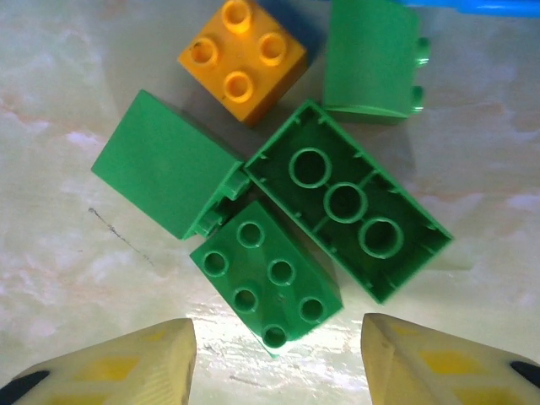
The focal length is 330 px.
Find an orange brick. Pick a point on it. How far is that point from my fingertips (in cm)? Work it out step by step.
Where the fingertips would meet: pixel (278, 331), depth ≈ 9.3 cm
Orange brick: pixel (242, 56), depth ≈ 10.7 cm
Forward = object depth - fingertip depth = 10.7 - 9.3 = 1.4 cm
Right of the fingertips ≈ -1.2 cm
Down from the fingertips ≈ -8.4 cm
Total distance = √(forward² + right² + down²) = √(1.4² + (-1.2)² + (-8.4)²) = 8.6 cm
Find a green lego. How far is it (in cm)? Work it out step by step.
Pixel: (312, 168)
Edge pixels: (275, 133), (416, 270)
Size in the image = √((416 - 275)² + (270 - 133)²) = 197 px
Real size ≈ 6.2 cm
Distance = focal length × real size / size in the image = 330 × 6.2 / 197 = 10.4 cm
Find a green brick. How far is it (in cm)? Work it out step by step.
Pixel: (271, 282)
Edge pixels: (224, 226), (312, 329)
Size in the image = √((312 - 224)² + (329 - 226)²) = 135 px
Real size ≈ 4.6 cm
Distance = focal length × real size / size in the image = 330 × 4.6 / 135 = 11.2 cm
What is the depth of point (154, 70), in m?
0.132
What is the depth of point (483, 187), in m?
0.120
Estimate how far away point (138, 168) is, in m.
0.104
